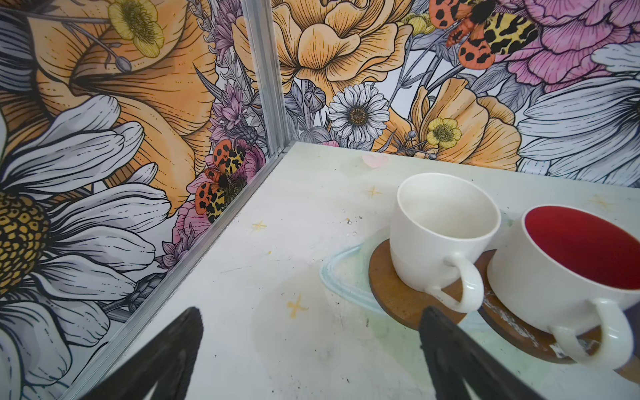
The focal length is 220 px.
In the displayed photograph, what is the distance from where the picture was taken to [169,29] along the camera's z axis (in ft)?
0.951

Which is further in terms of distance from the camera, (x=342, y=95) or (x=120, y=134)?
(x=342, y=95)

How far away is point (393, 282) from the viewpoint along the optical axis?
25.5 centimetres

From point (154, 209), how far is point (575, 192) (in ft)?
2.078

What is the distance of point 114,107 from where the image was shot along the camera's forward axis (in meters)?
0.250

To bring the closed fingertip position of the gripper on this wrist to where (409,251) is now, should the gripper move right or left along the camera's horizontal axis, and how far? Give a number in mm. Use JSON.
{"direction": "right", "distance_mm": 90}

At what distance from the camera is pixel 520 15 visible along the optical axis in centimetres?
31.1

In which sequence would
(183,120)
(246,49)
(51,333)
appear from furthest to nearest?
(246,49), (183,120), (51,333)

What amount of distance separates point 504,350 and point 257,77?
1.757ft

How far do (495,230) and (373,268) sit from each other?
0.131 meters

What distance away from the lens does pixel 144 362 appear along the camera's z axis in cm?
6.7

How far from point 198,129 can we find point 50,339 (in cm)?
28.3

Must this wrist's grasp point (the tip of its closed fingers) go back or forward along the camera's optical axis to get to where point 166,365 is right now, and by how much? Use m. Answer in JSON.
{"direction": "back", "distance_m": 0.019}

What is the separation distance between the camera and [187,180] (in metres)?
0.357

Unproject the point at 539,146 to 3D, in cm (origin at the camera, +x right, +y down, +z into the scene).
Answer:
(39.4, -7.4, 38.8)

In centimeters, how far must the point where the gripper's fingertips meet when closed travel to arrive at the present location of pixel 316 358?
16.0

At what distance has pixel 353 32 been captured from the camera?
397mm

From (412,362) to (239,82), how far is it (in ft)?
1.535

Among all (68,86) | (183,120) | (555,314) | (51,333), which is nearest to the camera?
(555,314)

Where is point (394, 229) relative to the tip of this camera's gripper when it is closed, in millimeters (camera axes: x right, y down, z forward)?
(82, -17, 127)

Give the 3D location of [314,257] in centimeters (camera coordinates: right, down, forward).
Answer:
(0.3, 8.1, 30.2)

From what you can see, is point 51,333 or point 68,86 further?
point 51,333

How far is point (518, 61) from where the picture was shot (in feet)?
1.106

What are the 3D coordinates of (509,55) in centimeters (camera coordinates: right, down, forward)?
(29.7, -19.3, 33.7)

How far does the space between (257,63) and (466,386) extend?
514 millimetres

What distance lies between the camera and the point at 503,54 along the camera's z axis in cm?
34.0

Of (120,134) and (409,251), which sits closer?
(409,251)
